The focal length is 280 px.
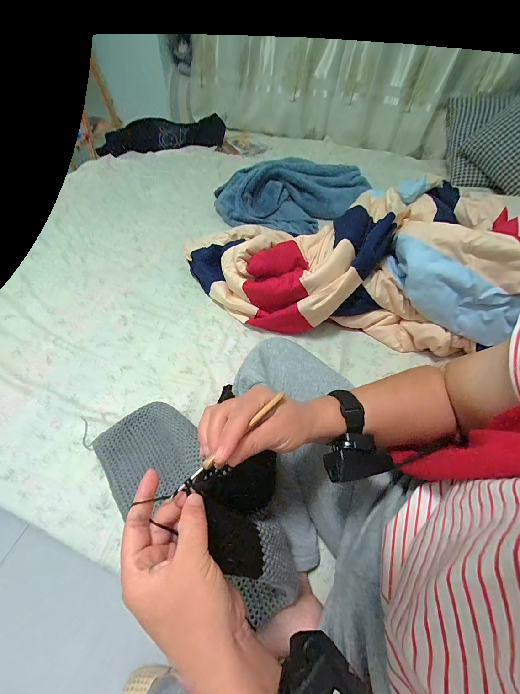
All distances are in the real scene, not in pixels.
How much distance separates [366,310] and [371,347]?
0.295ft

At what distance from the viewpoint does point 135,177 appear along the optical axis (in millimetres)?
1139

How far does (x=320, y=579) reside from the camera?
17.04 inches

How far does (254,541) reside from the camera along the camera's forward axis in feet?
1.284

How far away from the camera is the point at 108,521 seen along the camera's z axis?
0.436 meters

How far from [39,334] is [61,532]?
42.7cm

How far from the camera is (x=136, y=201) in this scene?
3.427ft

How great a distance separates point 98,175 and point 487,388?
144.5cm

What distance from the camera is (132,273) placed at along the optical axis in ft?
2.569

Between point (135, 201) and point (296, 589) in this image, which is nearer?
point (296, 589)

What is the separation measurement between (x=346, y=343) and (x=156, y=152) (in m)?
1.276

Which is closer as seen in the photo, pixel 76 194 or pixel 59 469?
pixel 59 469

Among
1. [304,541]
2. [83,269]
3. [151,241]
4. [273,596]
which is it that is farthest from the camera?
[151,241]

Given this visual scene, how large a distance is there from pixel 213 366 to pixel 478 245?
55.1 centimetres

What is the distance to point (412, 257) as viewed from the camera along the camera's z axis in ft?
1.761

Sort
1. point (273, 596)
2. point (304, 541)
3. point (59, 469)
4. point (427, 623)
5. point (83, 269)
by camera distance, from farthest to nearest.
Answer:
point (83, 269)
point (59, 469)
point (304, 541)
point (273, 596)
point (427, 623)

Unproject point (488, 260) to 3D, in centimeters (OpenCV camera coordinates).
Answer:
(40.2, -15.2, 48.8)

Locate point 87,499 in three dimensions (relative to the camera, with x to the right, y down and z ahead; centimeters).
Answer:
(-28.3, 25.0, 45.3)

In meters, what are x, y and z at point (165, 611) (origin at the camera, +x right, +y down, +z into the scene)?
(-0.063, 0.176, 0.184)

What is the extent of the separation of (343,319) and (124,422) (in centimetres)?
51.8

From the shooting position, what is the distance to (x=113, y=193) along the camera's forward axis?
105.6 centimetres

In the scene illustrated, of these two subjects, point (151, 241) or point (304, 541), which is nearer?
point (304, 541)

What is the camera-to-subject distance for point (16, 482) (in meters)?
0.463
